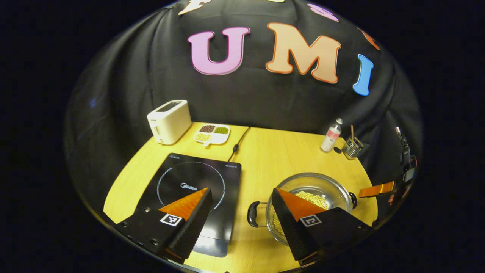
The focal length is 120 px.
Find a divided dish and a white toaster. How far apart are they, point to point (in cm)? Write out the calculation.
Divided dish: pixel (212, 133), depth ≈ 54.0 cm
White toaster: pixel (169, 121), depth ≈ 43.0 cm
Difference in the image plane ≈ 17.2 cm
Depth difference = 54.0 - 43.0 = 11.0 cm
Distance = √(difference in the image plane² + depth difference²) = √(17.2² + 11.0²) = 20.4 cm
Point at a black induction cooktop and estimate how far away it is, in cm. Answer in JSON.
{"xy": [193, 189], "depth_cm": 27.1}
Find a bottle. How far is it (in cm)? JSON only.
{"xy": [331, 135], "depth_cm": 41.1}
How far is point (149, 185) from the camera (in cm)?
24.9
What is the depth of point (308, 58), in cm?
34.7
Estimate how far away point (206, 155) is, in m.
0.442
